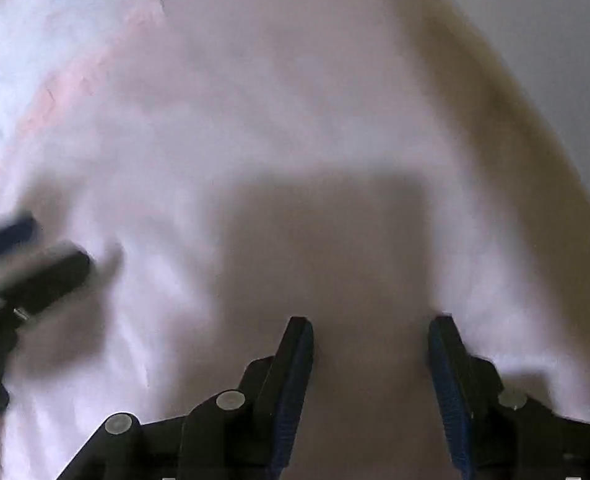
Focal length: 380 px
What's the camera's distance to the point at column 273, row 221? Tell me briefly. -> Maybe 14.7 cm.
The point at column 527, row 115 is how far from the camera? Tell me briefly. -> Around 12.8 cm.
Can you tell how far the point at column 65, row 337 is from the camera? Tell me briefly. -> Approximately 16.2 cm.
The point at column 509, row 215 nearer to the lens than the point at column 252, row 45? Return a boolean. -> true
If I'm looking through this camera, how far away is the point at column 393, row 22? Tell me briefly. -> Somewhere near 18.7 cm.
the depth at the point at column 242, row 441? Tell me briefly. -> The depth is 7.2 cm.
